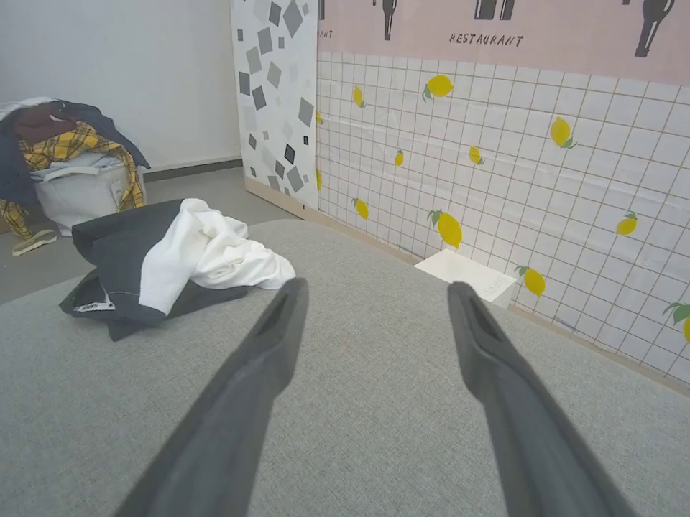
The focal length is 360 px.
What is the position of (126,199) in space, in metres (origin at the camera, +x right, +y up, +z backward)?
(-0.759, 0.206, -1.255)

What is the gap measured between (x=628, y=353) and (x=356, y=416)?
74.0 centimetres

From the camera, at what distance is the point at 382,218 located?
1.11 m

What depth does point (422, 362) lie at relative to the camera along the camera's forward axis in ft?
0.99

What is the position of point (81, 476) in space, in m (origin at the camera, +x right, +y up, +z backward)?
(-0.164, -0.136, -0.220)

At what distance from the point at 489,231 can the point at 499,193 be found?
9.9 centimetres

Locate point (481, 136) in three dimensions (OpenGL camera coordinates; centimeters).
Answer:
(31.5, 28.2, -79.4)

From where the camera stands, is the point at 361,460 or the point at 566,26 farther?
the point at 566,26

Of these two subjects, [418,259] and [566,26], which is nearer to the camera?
[566,26]

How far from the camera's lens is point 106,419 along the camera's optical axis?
10.05 inches

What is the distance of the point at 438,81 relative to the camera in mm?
829

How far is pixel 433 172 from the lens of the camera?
3.023 feet

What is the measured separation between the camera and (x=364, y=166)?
3.591ft

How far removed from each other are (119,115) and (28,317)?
5.049 feet

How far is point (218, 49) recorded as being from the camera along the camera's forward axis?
1.69 meters

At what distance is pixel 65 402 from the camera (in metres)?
0.27

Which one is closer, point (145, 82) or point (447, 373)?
point (447, 373)

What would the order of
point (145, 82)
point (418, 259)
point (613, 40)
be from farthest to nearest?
1. point (145, 82)
2. point (418, 259)
3. point (613, 40)

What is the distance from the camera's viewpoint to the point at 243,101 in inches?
56.77

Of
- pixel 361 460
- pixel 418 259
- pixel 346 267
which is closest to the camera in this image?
pixel 361 460

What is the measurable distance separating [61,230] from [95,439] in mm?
1313

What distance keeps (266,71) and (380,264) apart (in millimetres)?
1109

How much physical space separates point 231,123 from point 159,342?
1812 millimetres
